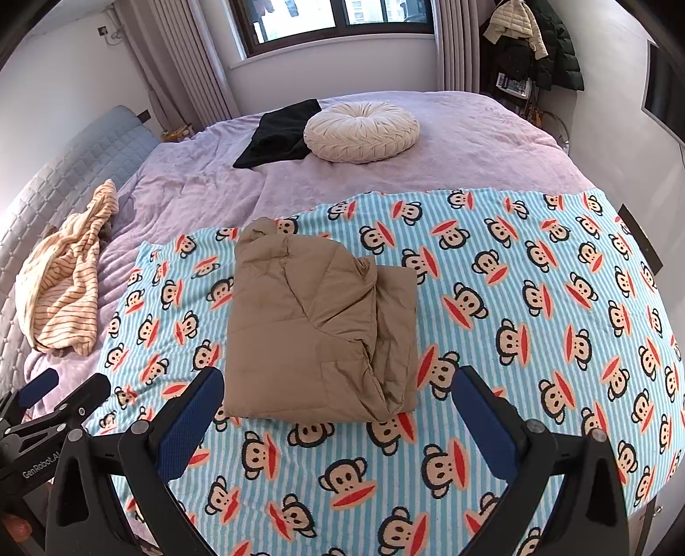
The direct distance between the tan padded garment located at 318,331 and the spot at pixel 306,83 works out to 182.8 cm.
Seen from the camera, of the spot at pixel 373,496 and the blue striped monkey-print blanket located at 520,300 the further one is the blue striped monkey-print blanket located at 520,300.
In the real scene, the blue striped monkey-print blanket located at 520,300 and the spot at pixel 498,401 are separated by 44.9 cm, point to point.
The z-distance from the camera to the tan padded garment located at 318,331 is 35.2 cm.
The spot at pixel 486,113 lies at roughly 89.1 cm from the camera.
